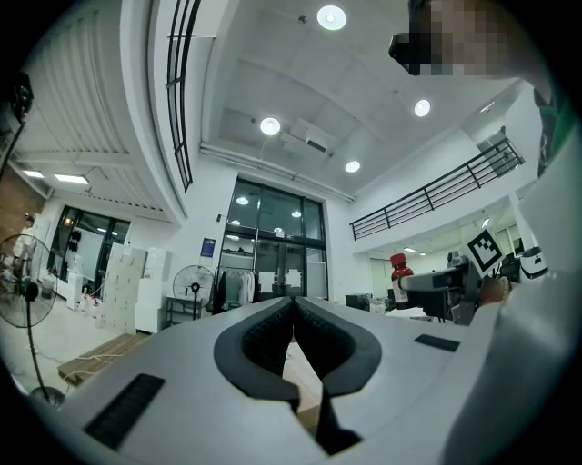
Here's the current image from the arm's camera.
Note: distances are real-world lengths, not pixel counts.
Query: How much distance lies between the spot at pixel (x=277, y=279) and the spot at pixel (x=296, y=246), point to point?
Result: 1.337 m or so.
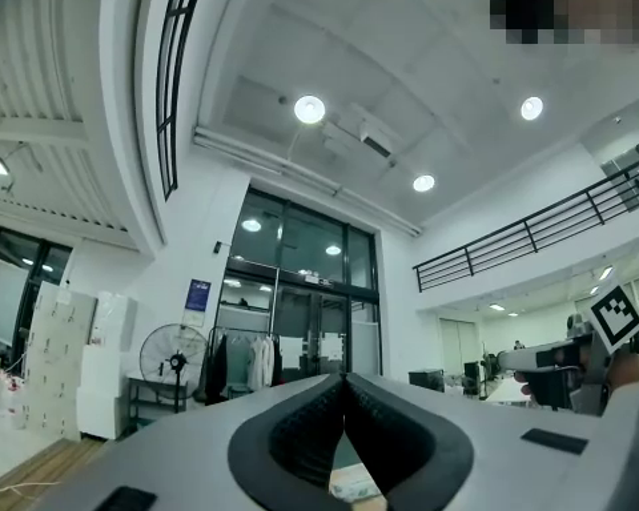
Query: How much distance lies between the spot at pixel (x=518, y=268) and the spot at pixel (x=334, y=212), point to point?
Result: 4.770 m or so.
